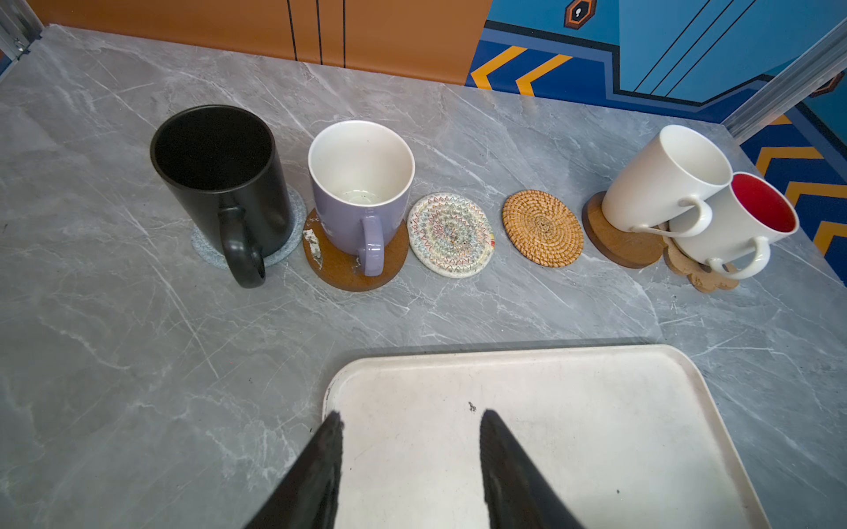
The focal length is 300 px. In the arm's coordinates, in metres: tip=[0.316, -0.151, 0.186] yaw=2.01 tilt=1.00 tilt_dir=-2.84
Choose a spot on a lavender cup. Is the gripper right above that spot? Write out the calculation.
Lavender cup: at (360, 155)
Going straight down, the gripper lands at: (366, 437)
Gap right in the image ≈ -0.027 m
Gap up in the image ≈ 0.220 m
Image right, in the arm's axes = (cos(yaw), sin(yaw)) = (cos(2.01), sin(2.01)) = (-0.425, 0.905)
Image up, in the arm's axes = (-sin(yaw), cos(yaw)) = (-0.905, -0.425)
Move = gap right × image right + gap up × image up = -0.027 × (-0.425, 0.905) + 0.220 × (-0.905, -0.425) = (-0.188, -0.118) m
Goal = tip + move = (0.316, -0.151) + (-0.188, -0.118) = (0.128, -0.269) m
Distance to move = √((-0.188)² + (-0.118)²) = 0.222 m
Lined up (within 0.02 m)? 0.222 ≥ 0.02, so no
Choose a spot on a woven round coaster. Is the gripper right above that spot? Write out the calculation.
Woven round coaster: at (542, 226)
Going straight down, the gripper lands at: (366, 437)
Gap right in the image ≈ 0.205 m
Gap up in the image ≈ 0.214 m
Image right, in the arm's axes = (cos(yaw), sin(yaw)) = (cos(2.01), sin(2.01)) = (-0.425, 0.905)
Image up, in the arm's axes = (-sin(yaw), cos(yaw)) = (-0.905, -0.425)
Move = gap right × image right + gap up × image up = 0.205 × (-0.425, 0.905) + 0.214 × (-0.905, -0.425) = (-0.281, 0.095) m
Goal = tip + move = (0.316, -0.151) + (-0.281, 0.095) = (0.035, -0.056) m
Distance to move = √((-0.281)² + 0.095²) = 0.297 m
Lined up (within 0.02 m)? 0.297 ≥ 0.02, so no
